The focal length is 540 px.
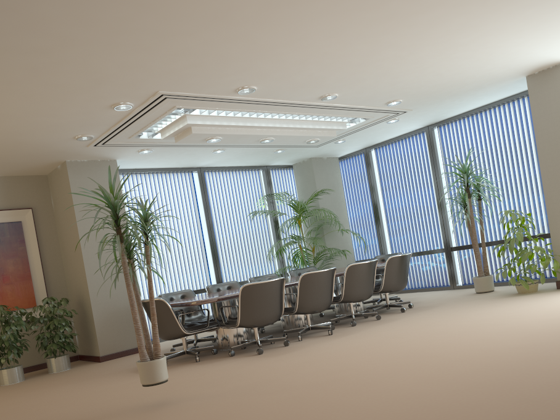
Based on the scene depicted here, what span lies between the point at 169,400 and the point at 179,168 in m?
6.09

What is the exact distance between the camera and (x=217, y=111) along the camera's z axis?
724 centimetres

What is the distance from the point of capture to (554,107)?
7703 millimetres

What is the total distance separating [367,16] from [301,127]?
3296 millimetres

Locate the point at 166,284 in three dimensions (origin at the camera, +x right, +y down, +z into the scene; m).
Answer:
(-2.03, 1.32, 9.64)

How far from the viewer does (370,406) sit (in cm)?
348

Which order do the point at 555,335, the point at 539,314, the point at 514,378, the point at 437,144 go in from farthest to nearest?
the point at 437,144 → the point at 539,314 → the point at 555,335 → the point at 514,378

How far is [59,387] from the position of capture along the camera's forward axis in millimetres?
6219

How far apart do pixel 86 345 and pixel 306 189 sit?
18.0ft

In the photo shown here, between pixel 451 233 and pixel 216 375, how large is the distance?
6151 millimetres

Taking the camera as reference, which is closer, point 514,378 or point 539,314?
point 514,378

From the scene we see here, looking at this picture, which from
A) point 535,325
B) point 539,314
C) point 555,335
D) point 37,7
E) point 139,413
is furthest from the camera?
point 539,314

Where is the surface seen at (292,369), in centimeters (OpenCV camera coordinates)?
(12, 152, 507)

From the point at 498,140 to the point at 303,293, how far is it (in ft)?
15.5

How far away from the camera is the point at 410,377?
4.07m

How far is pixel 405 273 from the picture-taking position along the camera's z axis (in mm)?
8091

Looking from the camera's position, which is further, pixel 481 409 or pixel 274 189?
pixel 274 189

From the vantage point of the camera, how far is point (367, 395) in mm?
3759

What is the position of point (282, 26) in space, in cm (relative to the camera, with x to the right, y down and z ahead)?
(2, -157, 493)

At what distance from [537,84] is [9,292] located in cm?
823

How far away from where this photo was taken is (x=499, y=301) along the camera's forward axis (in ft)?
24.4

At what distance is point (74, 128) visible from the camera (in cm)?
672

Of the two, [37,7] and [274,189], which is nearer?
[37,7]
